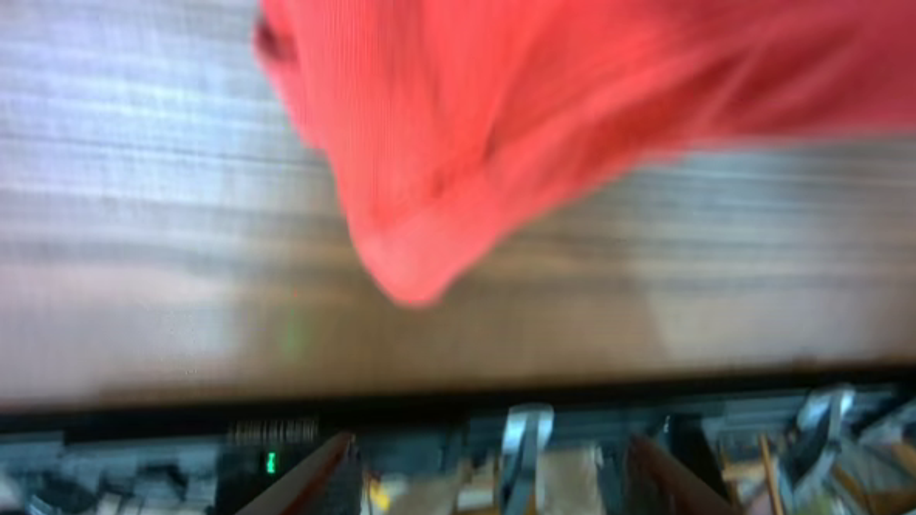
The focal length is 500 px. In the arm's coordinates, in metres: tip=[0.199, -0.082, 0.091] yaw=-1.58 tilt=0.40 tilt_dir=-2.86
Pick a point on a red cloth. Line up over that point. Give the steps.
Red cloth: at (475, 105)
Spot straight below the gripper: (457, 154)
Error right in the picture ≈ 0.007 m
Error up in the picture ≈ 0.015 m
Picture right, in the arm's axes = (cos(yaw), sin(yaw)) = (cos(-1.58), sin(-1.58)) = (-0.009, -1.000)
Picture up, in the arm's axes = (-sin(yaw), cos(yaw)) = (1.000, -0.009)
Move = error right * picture right + error up * picture up = 0.007 * (-0.009, -1.000) + 0.015 * (1.000, -0.009) = (0.015, -0.007) m
New position = tip + move = (0.199, -0.082) + (0.015, -0.007) = (0.214, -0.089) m
Distance to move = sqrt(0.015^2 + (-0.007)^2) = 0.017 m
Lined up to begin with (within 0.02 m)? 0.017 < 0.02, so yes
